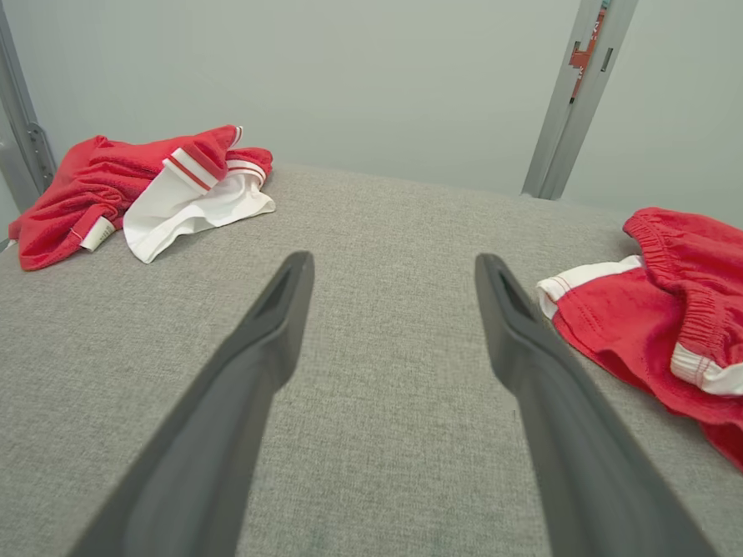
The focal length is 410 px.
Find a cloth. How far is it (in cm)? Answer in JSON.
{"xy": [202, 195], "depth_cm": 32.3}
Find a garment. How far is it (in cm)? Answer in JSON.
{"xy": [705, 318], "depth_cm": 22.2}
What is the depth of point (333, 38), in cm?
64.9
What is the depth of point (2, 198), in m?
0.702
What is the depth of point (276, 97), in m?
0.711
